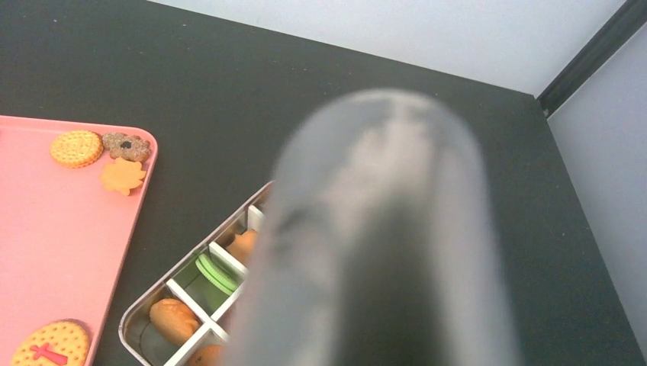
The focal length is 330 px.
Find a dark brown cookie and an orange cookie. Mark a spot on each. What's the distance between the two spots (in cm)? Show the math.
Dark brown cookie: pixel (127, 146), depth ≈ 35.7 cm
Orange cookie: pixel (122, 175), depth ≈ 33.0 cm
Offset in the image plane ≈ 3.4 cm
Depth offset = 35.7 − 33.0 = 2.7 cm
Straight-line distance = √(offset in the image plane² + depth offset²) = √(3.4² + 2.7²) = 4.3 cm
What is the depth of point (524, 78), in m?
0.596
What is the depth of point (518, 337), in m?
0.324
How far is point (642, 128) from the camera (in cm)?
44.1
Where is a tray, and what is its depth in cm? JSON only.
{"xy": [68, 220], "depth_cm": 30.8}
